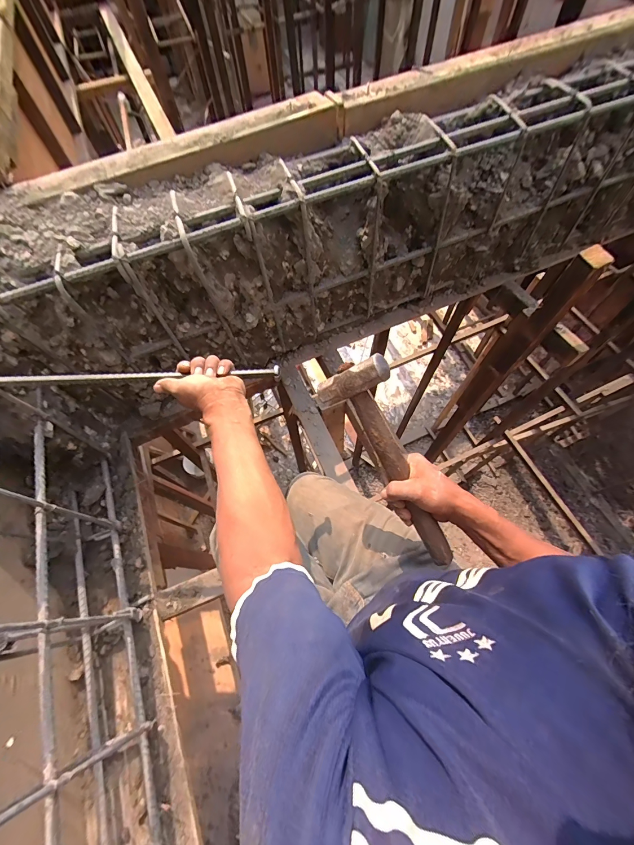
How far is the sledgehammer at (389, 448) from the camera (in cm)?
46.1
